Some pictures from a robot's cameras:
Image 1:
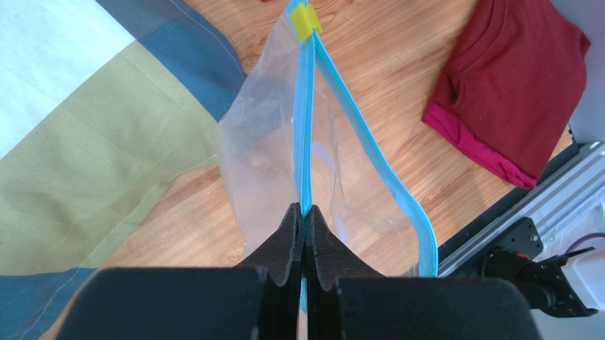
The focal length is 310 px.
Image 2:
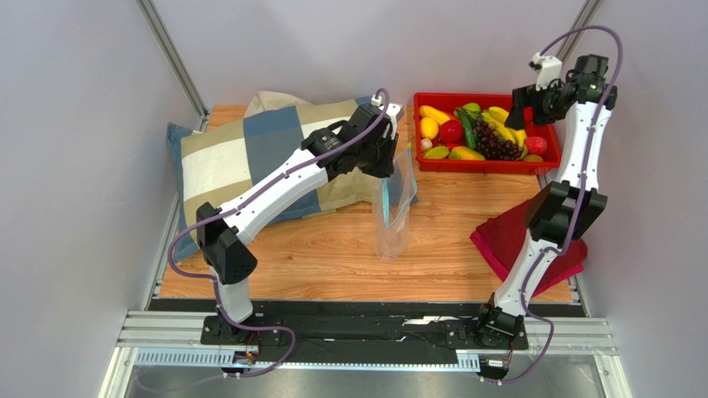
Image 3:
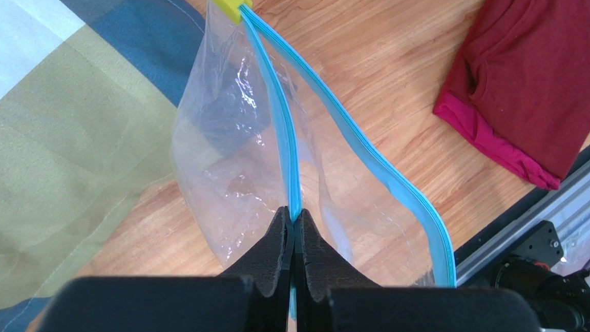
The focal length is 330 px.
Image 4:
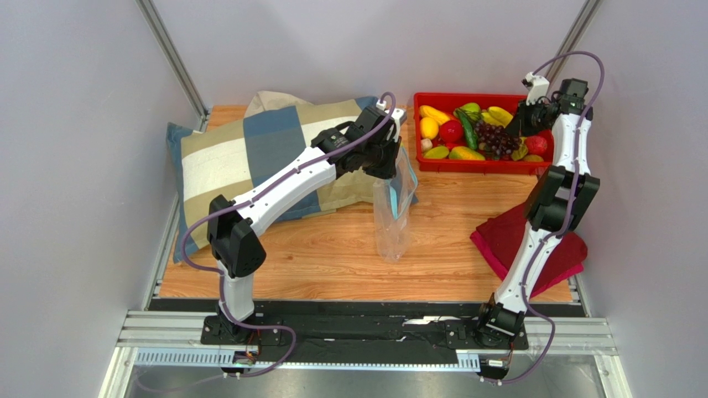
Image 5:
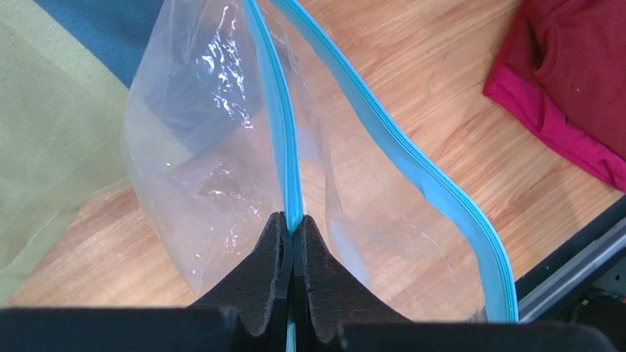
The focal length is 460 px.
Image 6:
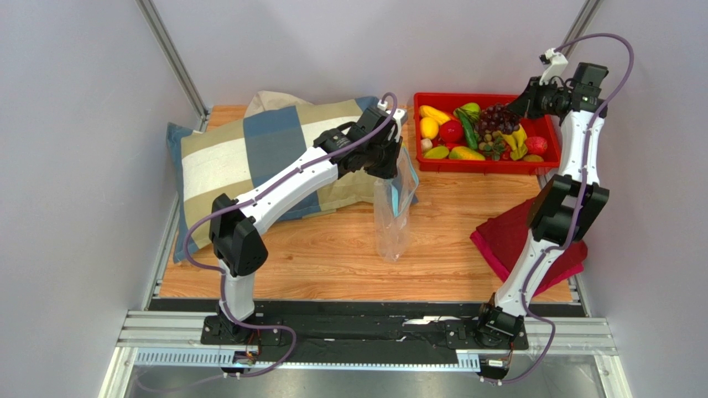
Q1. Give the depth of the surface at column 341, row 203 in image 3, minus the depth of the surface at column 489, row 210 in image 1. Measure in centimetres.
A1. -9.9

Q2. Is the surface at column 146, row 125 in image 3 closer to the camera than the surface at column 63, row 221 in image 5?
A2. yep

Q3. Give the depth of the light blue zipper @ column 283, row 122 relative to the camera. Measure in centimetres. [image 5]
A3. 10.4

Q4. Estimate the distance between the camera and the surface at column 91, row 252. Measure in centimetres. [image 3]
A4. 29.0

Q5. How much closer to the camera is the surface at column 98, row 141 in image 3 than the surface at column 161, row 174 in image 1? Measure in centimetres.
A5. 7.4

